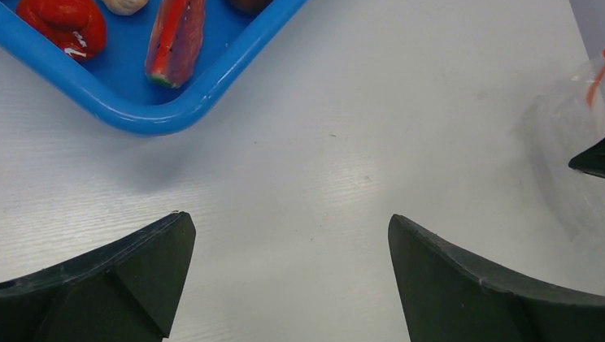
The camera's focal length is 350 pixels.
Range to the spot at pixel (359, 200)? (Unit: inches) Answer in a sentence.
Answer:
Looking through the camera, the spot at pixel (359, 200) is about 15 inches away.
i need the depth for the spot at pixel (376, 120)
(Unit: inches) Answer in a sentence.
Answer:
The distance between the camera and the spot at pixel (376, 120) comes out to 17 inches.
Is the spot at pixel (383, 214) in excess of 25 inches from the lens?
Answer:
nope
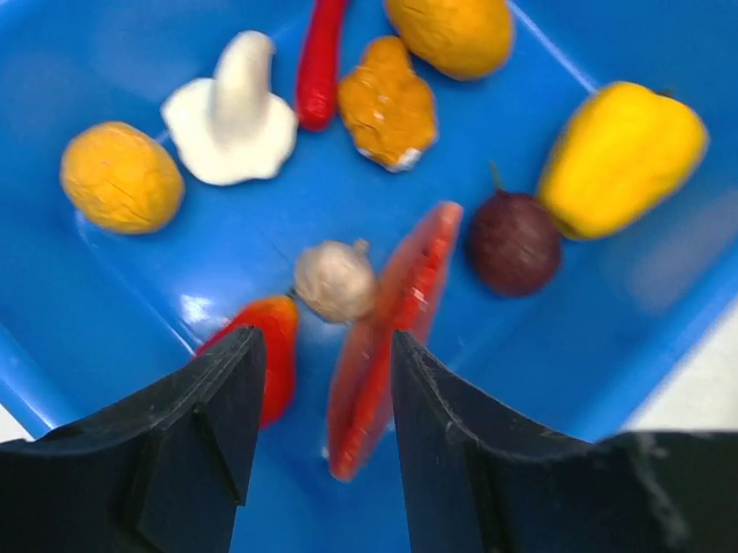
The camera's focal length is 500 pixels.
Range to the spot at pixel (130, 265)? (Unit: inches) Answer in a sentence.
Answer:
Looking through the camera, the spot at pixel (130, 265) is about 12 inches away.
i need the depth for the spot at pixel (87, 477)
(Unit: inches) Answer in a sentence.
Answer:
The distance between the camera and the spot at pixel (87, 477) comes out to 2 inches.
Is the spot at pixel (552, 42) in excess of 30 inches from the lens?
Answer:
nope
